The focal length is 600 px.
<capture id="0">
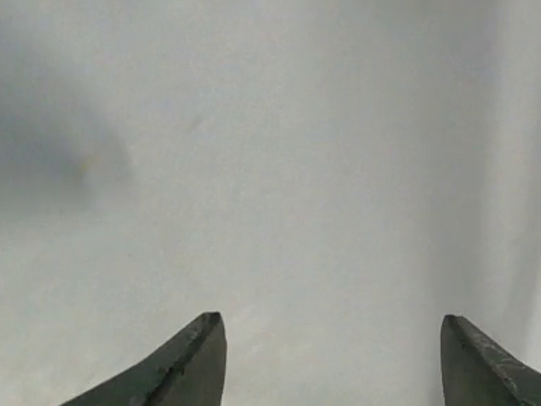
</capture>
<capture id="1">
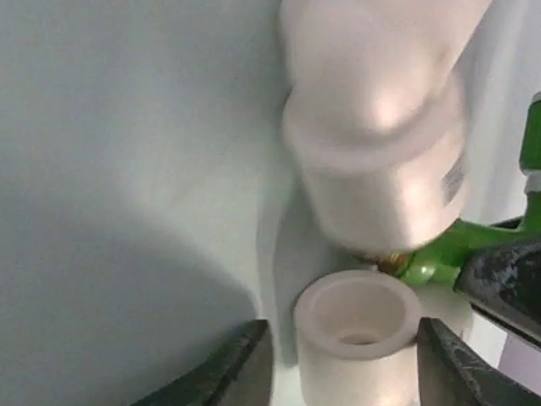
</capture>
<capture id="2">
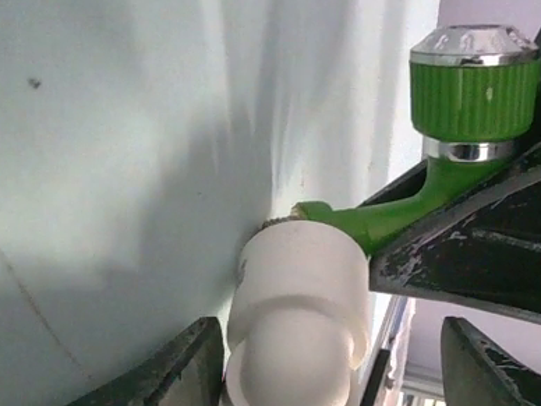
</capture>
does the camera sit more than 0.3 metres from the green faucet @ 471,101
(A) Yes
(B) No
B
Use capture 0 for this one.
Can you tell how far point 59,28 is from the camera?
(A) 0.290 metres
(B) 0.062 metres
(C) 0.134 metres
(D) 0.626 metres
C
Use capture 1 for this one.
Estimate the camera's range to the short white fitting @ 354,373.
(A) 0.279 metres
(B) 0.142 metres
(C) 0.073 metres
B
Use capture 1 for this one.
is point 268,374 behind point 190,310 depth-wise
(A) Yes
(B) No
A
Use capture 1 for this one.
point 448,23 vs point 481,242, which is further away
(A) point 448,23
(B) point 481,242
B
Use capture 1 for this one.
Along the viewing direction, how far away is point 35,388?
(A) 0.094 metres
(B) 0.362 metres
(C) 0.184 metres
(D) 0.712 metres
A
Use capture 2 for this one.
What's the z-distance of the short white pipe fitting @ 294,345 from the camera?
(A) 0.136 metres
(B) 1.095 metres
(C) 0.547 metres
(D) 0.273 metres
A
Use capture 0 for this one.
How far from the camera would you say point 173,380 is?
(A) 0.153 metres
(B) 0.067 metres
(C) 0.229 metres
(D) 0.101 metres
D
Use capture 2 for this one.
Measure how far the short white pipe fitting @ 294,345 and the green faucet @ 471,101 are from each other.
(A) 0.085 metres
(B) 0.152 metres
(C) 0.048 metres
A
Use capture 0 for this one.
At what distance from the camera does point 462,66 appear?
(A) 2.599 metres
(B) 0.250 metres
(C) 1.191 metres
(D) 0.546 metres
B
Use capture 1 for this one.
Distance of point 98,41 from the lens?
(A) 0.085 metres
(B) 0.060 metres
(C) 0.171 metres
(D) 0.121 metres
A
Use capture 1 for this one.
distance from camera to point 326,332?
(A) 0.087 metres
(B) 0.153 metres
B
